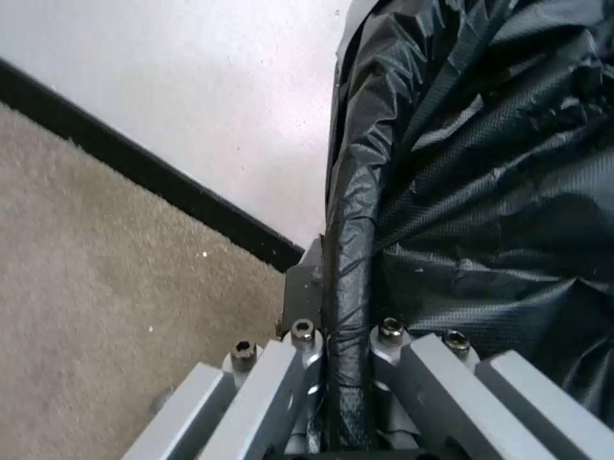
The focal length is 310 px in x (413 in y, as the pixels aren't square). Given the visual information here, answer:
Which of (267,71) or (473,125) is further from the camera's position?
(267,71)

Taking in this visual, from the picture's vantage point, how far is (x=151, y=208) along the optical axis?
501mm

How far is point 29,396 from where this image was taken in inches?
12.08

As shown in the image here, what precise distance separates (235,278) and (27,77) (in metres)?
0.37

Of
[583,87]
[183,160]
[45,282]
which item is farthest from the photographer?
[183,160]

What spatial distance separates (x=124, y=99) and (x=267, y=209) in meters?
0.25

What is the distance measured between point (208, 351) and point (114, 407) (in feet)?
0.40

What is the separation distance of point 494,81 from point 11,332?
462 millimetres

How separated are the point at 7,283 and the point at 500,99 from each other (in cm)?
48.4

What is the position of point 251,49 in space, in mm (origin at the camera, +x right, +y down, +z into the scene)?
(-75, -185, 413)

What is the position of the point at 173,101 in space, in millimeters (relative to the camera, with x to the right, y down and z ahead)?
(-196, -146, 451)

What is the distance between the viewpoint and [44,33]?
0.41m

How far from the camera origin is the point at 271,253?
22.15 inches

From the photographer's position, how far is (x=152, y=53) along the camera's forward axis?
42.0cm

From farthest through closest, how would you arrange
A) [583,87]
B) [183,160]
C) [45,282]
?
1. [183,160]
2. [45,282]
3. [583,87]

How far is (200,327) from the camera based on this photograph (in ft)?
1.45

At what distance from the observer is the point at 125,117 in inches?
18.29

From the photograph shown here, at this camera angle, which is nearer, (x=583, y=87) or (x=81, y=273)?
(x=583, y=87)

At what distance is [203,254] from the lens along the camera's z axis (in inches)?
20.10

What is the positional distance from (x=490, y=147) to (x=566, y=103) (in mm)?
39

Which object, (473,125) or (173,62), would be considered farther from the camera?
(173,62)

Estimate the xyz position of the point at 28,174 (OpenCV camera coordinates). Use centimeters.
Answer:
(-38.4, -6.2, 42.3)

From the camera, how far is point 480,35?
0.456 feet
